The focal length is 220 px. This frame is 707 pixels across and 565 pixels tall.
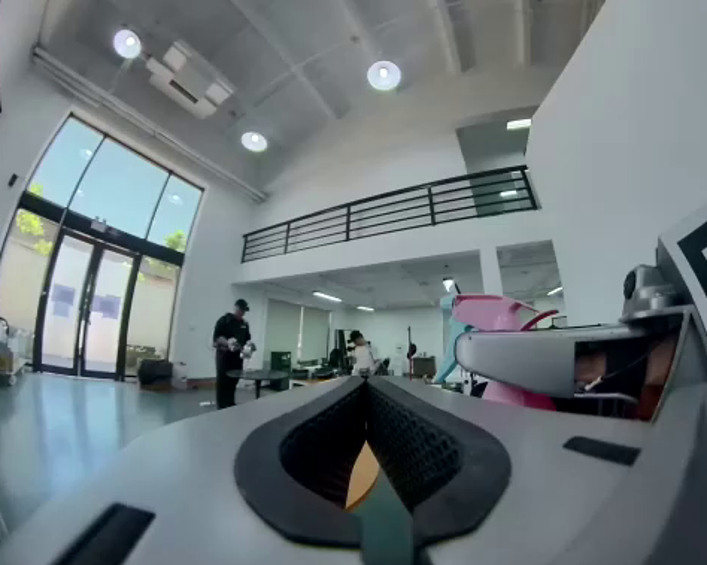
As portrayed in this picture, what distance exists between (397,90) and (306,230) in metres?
3.149

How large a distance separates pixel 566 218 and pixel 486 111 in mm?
2215

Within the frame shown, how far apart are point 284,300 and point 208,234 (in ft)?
8.447

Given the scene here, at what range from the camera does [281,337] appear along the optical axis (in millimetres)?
5760

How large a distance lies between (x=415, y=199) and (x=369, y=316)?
4800mm

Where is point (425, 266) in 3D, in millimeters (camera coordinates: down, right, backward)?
(-254, 1149, -3458)

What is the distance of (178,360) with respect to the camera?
11.164 feet

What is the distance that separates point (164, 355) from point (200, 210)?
2.795 metres

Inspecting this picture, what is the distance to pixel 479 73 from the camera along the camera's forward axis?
2583mm

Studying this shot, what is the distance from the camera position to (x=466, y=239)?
96.98 inches

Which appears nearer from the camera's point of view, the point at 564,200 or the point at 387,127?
the point at 564,200

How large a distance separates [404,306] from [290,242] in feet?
13.219

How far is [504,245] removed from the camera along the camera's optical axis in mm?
2231

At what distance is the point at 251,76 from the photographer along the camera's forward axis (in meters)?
2.848

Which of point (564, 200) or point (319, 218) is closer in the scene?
point (564, 200)

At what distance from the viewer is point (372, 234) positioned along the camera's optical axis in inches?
123.18

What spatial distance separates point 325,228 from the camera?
12.265 ft

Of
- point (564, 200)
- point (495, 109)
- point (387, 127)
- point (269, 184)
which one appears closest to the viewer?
point (564, 200)

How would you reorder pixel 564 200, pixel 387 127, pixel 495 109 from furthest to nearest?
pixel 387 127, pixel 495 109, pixel 564 200

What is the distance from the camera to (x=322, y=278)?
14.603 feet

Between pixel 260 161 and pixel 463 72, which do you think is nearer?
pixel 463 72

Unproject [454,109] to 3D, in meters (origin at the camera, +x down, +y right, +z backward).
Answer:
(-2.755, 1.591, -2.800)

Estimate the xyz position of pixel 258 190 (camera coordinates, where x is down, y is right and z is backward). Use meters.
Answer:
(-2.140, -2.245, -4.830)
